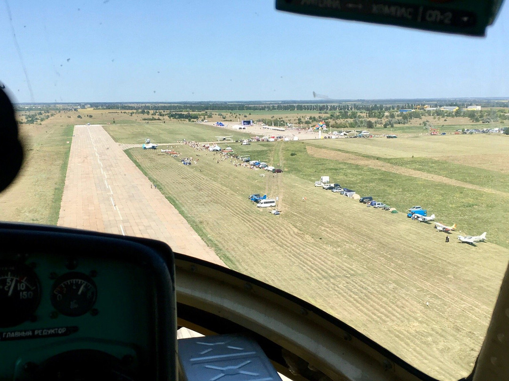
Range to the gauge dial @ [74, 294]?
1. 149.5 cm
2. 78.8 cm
2.
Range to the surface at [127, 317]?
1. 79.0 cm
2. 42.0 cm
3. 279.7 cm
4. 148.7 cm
1.
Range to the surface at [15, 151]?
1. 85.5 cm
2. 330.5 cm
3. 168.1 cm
1.
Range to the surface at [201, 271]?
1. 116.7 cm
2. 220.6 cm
1.
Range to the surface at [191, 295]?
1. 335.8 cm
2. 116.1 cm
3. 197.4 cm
2.
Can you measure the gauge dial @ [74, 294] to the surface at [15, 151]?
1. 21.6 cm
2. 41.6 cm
1.
